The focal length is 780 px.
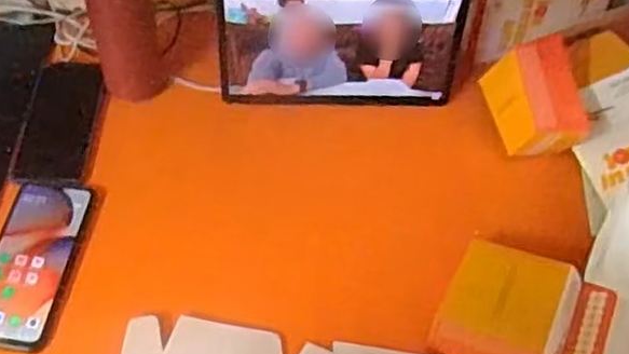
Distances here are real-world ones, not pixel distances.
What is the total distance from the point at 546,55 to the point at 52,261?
1.648 ft

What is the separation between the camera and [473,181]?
841 millimetres

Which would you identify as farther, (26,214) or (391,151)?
(391,151)

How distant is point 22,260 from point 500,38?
546mm

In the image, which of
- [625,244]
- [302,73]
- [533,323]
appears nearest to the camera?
[533,323]

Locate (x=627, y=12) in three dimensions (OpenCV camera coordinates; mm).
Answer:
(334, -177, 834)

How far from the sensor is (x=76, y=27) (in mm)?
876

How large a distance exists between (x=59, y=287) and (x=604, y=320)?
1.563 feet

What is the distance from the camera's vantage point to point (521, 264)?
68.1 cm

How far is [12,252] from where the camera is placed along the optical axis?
0.725 metres

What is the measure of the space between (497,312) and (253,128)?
0.347m

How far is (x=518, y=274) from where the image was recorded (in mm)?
679

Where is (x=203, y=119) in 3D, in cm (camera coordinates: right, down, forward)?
(-12.3, -6.4, 85.6)

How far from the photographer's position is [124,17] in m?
0.746

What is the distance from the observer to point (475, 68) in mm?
879

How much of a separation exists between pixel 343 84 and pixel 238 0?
152 mm

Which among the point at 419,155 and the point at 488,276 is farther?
the point at 419,155

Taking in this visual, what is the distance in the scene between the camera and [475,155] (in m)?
0.852

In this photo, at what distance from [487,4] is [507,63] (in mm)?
98

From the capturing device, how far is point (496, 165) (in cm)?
83.7

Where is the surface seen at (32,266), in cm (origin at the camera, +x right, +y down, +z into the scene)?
(-26.1, 8.2, 72.1)

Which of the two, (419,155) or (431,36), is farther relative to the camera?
(419,155)

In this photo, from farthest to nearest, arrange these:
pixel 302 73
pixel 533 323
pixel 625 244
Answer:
pixel 302 73 > pixel 625 244 > pixel 533 323
